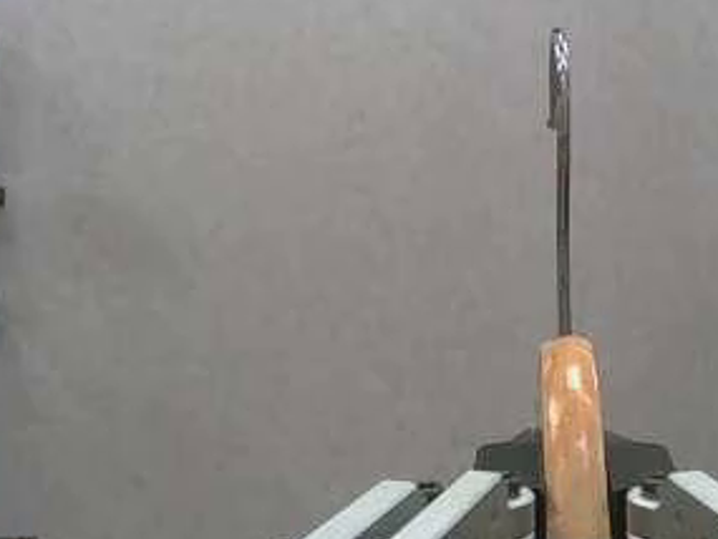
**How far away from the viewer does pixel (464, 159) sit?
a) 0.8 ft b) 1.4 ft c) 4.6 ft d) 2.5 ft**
c

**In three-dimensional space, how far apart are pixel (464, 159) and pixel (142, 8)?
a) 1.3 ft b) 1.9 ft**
b

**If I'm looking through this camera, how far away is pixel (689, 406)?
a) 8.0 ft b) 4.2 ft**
b

